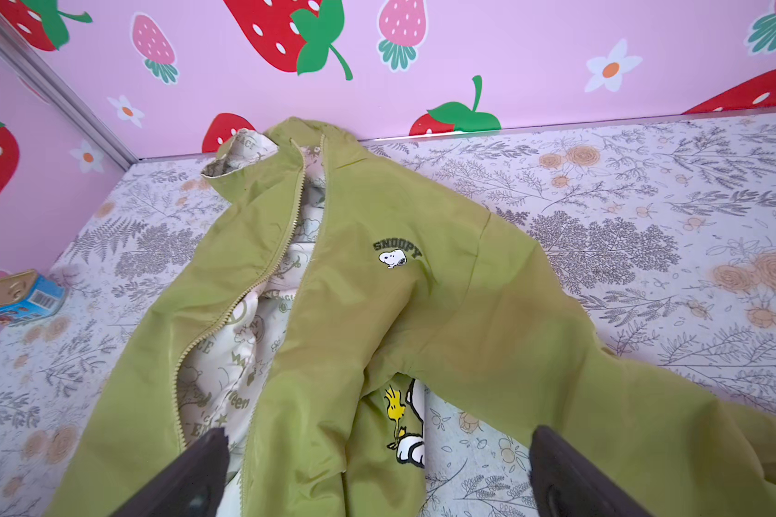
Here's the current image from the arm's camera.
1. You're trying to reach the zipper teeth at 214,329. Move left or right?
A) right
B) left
B
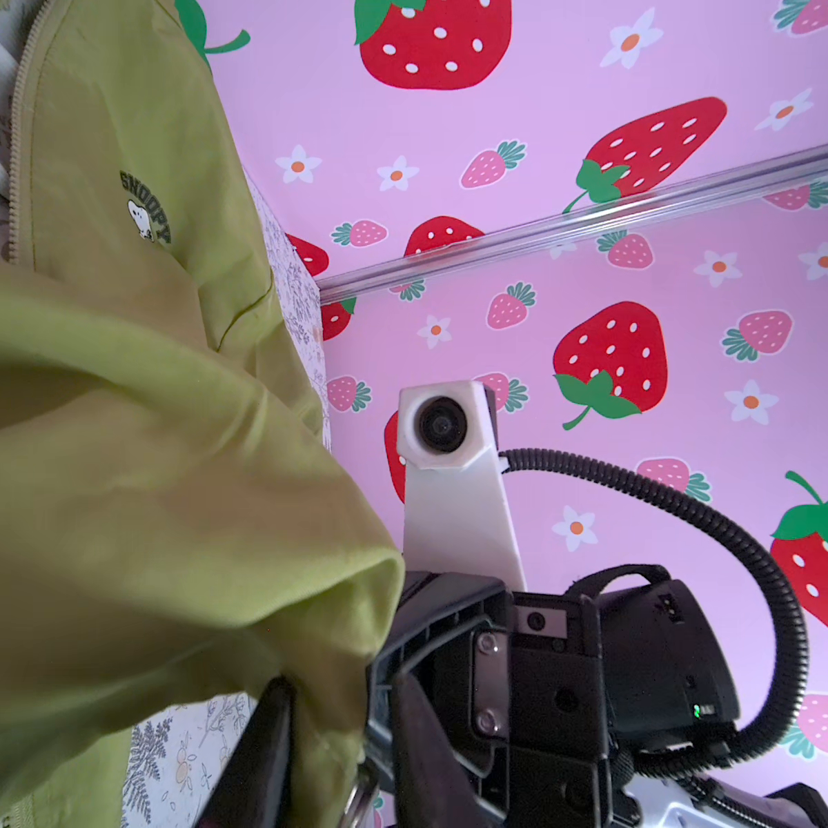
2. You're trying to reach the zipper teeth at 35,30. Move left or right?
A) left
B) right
A
